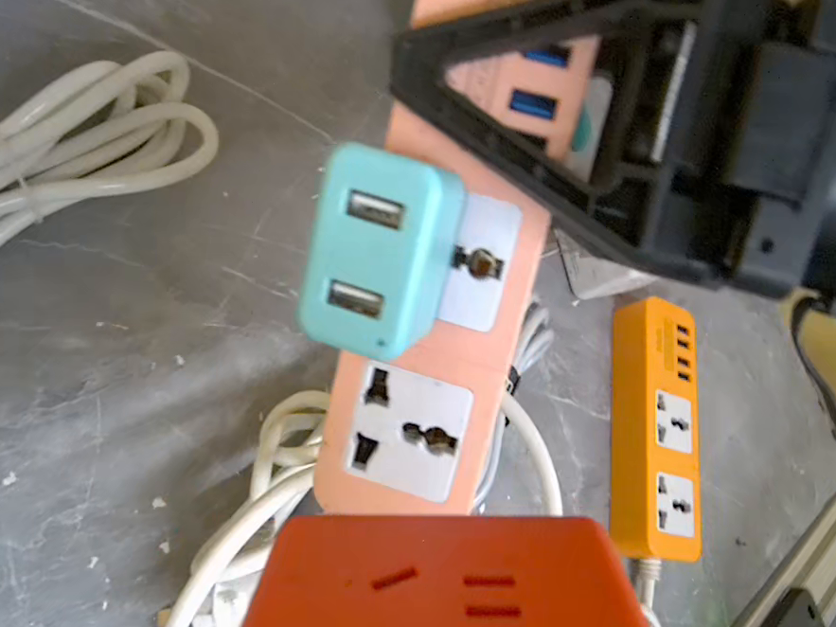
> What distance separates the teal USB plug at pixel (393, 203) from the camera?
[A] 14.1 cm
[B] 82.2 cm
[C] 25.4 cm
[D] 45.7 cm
A
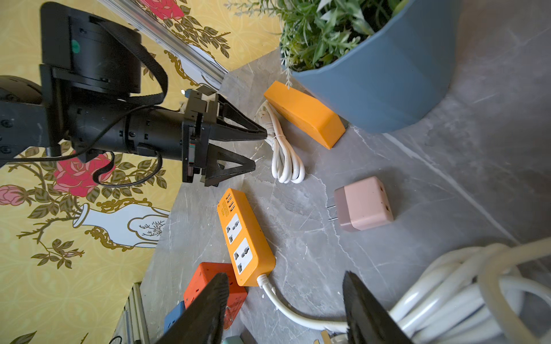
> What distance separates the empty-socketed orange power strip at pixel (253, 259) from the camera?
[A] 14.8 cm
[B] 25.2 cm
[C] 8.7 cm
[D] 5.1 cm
B
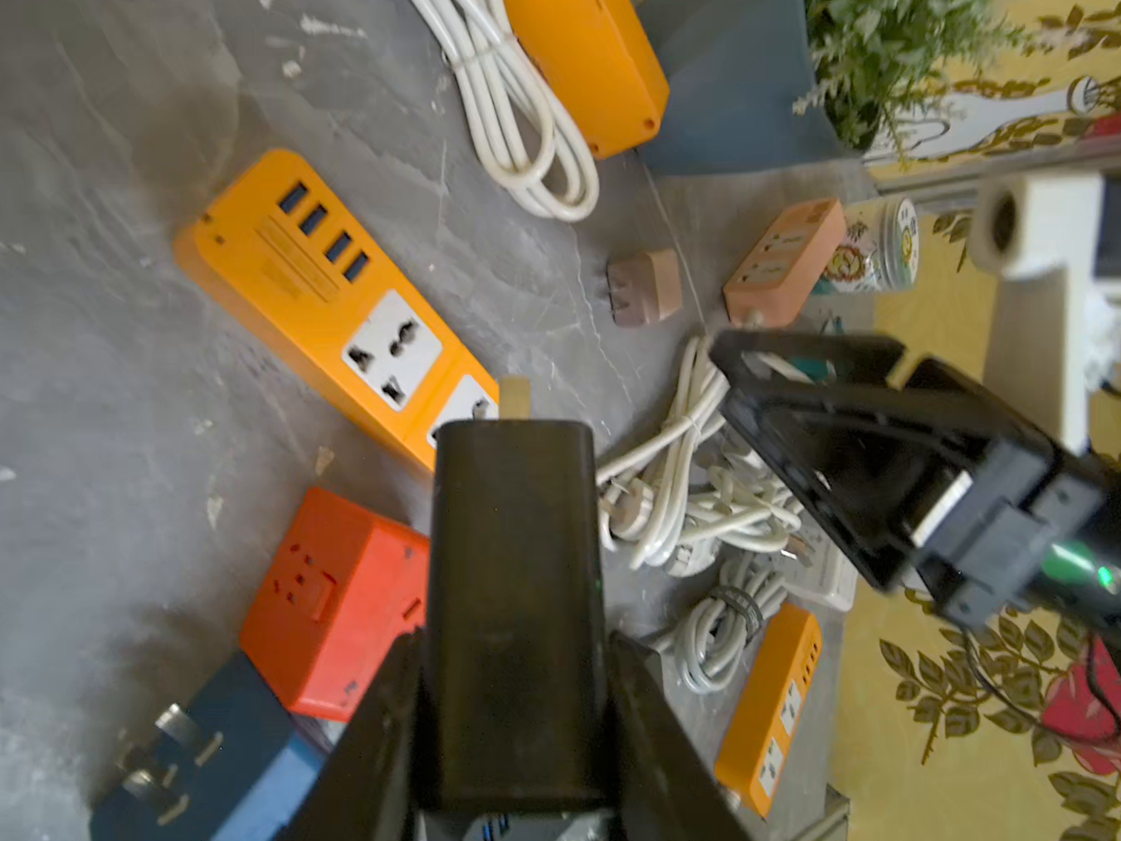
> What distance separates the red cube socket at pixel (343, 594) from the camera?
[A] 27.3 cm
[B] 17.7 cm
B
